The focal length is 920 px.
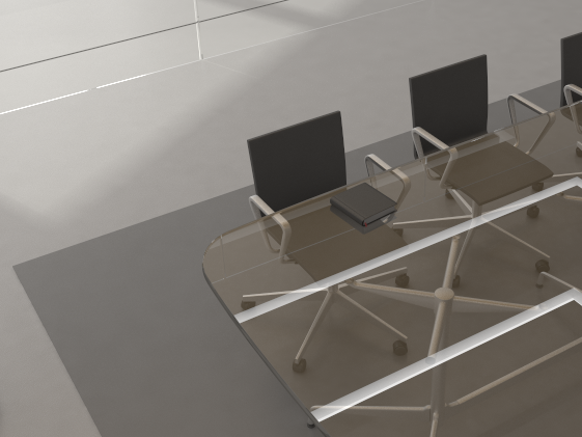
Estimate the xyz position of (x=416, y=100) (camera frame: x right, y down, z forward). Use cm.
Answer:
(54, -51, 395)

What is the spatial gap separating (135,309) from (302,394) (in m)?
1.60

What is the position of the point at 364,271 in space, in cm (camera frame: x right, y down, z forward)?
(24, 17, 298)

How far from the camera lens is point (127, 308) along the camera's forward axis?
3994 millimetres

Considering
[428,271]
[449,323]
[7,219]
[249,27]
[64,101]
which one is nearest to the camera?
[449,323]

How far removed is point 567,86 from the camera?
13.6ft

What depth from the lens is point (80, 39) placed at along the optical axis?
18.1ft

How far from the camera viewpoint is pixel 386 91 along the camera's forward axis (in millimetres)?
5534

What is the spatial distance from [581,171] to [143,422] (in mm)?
1877

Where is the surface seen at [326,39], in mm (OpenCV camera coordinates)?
(239, -1208, 6183)

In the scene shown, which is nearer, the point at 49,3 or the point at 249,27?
the point at 49,3

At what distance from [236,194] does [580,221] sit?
2000mm

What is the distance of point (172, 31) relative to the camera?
580 cm

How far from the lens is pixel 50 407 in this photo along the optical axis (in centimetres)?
355

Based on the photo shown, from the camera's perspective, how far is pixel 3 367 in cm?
374

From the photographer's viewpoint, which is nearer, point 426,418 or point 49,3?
point 426,418

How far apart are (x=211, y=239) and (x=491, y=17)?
3.09 metres

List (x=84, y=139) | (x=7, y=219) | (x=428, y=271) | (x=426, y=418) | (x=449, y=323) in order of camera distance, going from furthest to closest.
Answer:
1. (x=84, y=139)
2. (x=7, y=219)
3. (x=428, y=271)
4. (x=449, y=323)
5. (x=426, y=418)

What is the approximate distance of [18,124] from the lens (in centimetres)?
540

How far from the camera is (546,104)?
5.31 m

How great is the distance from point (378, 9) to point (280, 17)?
803mm

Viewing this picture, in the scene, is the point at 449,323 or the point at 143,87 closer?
the point at 449,323

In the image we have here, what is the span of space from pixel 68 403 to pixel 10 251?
1084 millimetres
